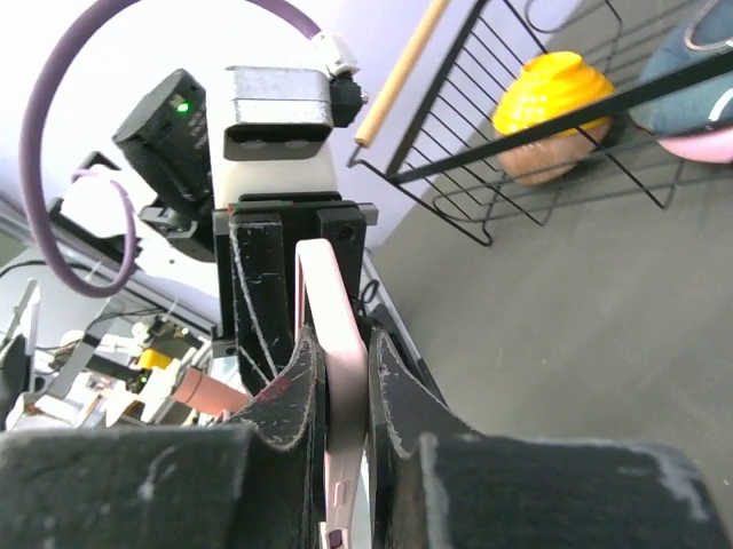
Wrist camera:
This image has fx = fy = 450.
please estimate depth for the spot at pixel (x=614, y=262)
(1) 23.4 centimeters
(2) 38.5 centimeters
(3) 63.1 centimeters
2
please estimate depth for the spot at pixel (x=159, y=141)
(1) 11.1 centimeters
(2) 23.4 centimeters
2
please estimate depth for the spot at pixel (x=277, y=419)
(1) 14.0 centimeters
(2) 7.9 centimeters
2
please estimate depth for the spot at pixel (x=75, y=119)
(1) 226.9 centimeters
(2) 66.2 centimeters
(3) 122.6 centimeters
2
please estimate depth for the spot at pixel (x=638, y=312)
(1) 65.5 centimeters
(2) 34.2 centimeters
2
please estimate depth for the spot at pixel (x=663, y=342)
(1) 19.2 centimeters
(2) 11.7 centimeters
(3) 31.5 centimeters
3
